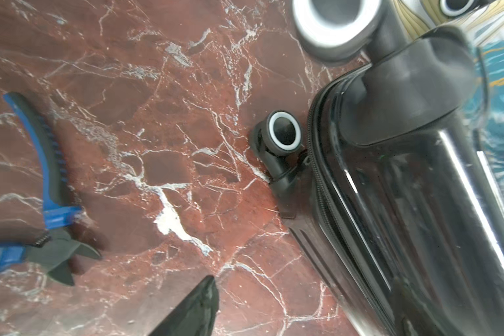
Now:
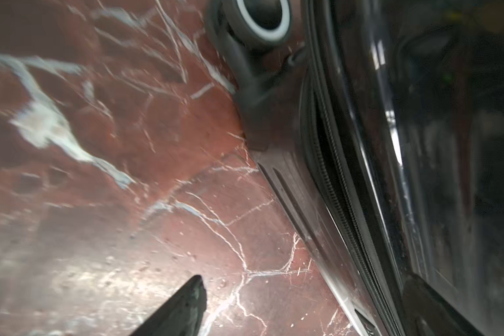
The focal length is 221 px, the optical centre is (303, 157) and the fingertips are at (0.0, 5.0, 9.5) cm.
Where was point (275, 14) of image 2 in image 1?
[292, 135]
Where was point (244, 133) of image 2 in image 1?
[277, 207]
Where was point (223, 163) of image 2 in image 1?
[265, 231]
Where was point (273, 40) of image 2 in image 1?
[292, 149]
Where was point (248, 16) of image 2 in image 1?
[276, 139]
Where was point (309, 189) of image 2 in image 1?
[326, 243]
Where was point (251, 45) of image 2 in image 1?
[279, 154]
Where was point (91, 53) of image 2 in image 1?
[191, 174]
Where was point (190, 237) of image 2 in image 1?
[246, 288]
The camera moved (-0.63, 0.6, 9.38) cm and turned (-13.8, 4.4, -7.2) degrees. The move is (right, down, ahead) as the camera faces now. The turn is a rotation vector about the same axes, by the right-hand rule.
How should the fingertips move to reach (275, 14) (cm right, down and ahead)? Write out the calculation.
Same point in image 1: (292, 135)
Lens distortion: small, but non-square pixels can throw off triangulation
Depth by eye ≈ 16.9 cm
Right of the camera ≈ -2.1 cm
Down from the camera ≈ -10.3 cm
From the fingertips = (right, down, depth) - fingertips = (-2.1, -10.3, 16.9) - (0.0, 5.0, 9.5) = (-2.1, -15.3, 7.4) cm
If I closed now, would that point be between the fingertips? no
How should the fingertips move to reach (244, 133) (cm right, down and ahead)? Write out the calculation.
Same point in image 1: (277, 207)
Lens distortion: small, but non-square pixels can throw off triangulation
Depth by eye ≈ 20.8 cm
Right of the camera ≈ -5.6 cm
Down from the camera ≈ -2.1 cm
From the fingertips = (right, down, depth) - fingertips = (-5.6, -2.1, 20.8) - (0.0, 5.0, 9.5) = (-5.6, -7.1, 11.3) cm
If I closed now, would that point be between the fingertips? no
